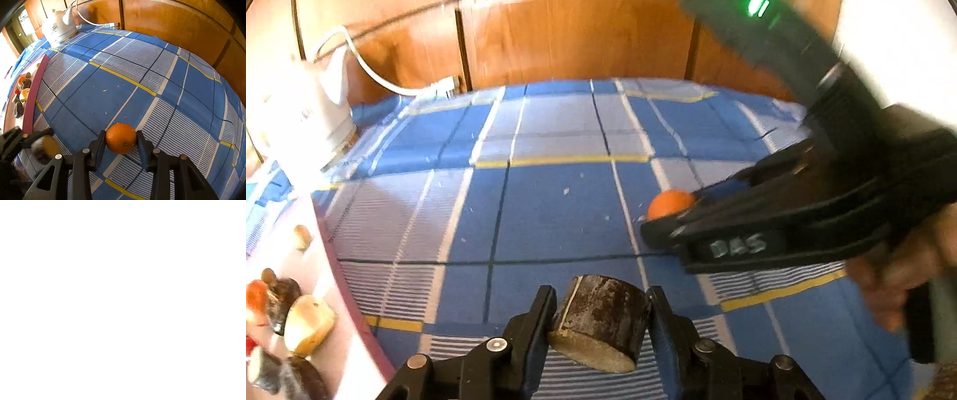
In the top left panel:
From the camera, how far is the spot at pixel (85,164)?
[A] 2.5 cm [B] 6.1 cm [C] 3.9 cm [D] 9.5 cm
[B]
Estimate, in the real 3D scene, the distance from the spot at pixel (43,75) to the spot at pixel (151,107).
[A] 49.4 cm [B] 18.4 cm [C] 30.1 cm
[C]
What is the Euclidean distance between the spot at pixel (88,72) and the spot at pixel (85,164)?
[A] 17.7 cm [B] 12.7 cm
[A]
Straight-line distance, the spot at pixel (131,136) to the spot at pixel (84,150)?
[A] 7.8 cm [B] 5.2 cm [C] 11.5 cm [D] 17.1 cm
[B]
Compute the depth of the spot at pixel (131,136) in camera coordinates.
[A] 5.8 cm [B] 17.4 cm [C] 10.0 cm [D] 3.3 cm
[C]
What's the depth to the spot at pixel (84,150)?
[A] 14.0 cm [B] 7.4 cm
[B]
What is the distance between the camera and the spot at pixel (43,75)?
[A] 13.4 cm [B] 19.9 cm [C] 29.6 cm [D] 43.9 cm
[B]
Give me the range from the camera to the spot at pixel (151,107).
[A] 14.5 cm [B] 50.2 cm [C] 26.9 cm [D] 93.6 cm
[A]
